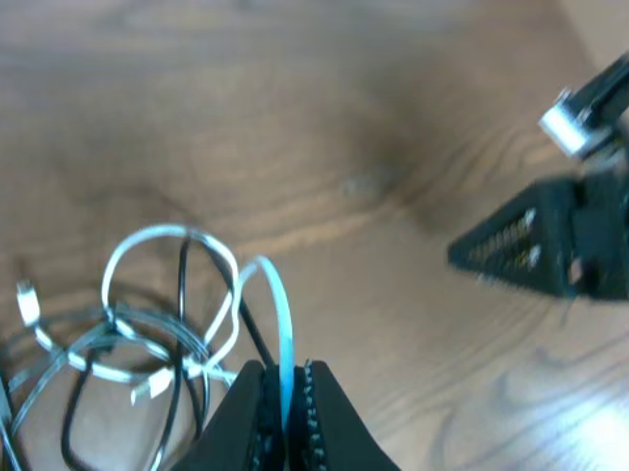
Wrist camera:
camera-nearest of the surface at (x=201, y=202) and the surface at (x=270, y=52): The surface at (x=201, y=202)
the surface at (x=578, y=327)-the surface at (x=157, y=331) closer to camera: The surface at (x=157, y=331)
point-to-point distance the surface at (x=578, y=327)–the surface at (x=157, y=331): 446 mm
the surface at (x=569, y=393) camera range: 451 mm
the surface at (x=557, y=89) camera distance: 614 mm
depth to the surface at (x=552, y=415): 432 mm
